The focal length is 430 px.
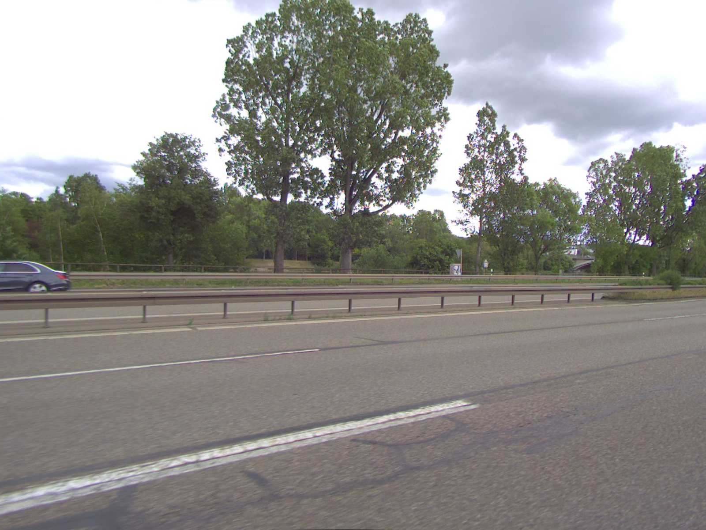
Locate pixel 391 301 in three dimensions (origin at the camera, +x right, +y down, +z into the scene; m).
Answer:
(1.46, 1.33, 16.48)

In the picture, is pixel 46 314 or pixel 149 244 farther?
pixel 149 244

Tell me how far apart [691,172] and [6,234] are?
314 ft

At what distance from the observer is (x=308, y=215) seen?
38.6 metres

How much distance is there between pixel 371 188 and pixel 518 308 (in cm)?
2564

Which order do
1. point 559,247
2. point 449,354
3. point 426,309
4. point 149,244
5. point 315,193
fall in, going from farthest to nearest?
point 559,247 > point 315,193 > point 149,244 > point 426,309 > point 449,354

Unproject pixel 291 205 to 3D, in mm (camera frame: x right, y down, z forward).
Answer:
(-5307, -4980, 37518)

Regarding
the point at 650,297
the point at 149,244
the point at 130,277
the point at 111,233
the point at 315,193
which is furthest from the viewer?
the point at 315,193

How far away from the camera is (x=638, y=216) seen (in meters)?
69.3

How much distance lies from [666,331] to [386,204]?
31.8 m

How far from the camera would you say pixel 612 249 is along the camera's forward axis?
7000cm

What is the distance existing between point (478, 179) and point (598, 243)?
1262 inches

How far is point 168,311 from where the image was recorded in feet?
38.9

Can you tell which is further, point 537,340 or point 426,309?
point 426,309

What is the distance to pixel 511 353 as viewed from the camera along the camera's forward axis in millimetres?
7450

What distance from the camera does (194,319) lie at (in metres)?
10.5

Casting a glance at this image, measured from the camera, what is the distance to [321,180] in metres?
44.0

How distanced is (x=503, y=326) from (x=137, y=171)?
28.3 meters

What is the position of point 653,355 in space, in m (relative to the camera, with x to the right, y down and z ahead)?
(5.16, 1.50, 7.55)

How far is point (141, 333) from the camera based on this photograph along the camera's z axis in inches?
330

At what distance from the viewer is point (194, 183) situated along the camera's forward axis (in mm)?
31174

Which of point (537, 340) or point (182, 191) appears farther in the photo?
point (182, 191)

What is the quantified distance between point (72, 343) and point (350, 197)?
110 feet
